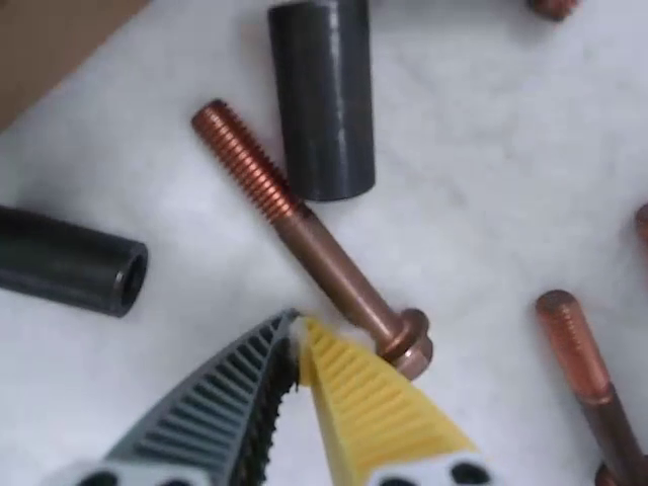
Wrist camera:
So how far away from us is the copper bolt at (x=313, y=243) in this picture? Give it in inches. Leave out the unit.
4.3
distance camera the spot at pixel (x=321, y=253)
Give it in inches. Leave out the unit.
4.3
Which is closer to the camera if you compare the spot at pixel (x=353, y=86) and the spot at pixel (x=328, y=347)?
spot at pixel (x=353, y=86)
